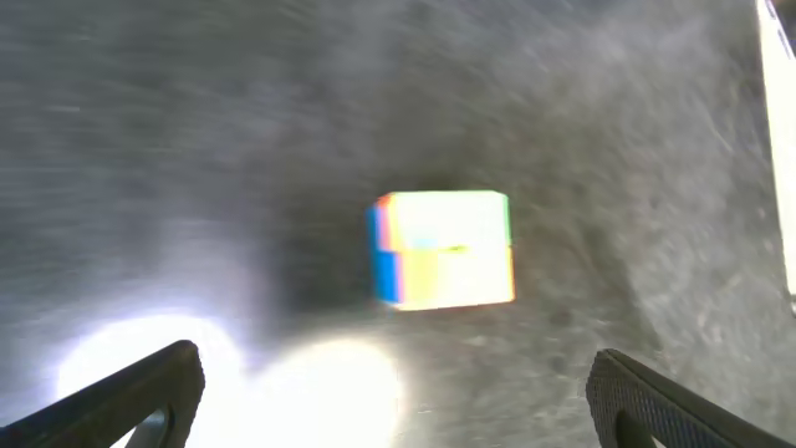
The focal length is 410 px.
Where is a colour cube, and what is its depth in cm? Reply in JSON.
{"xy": [440, 235], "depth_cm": 19.0}
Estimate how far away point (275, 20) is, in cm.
22.2
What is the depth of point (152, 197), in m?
0.20
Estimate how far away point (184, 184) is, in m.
0.20
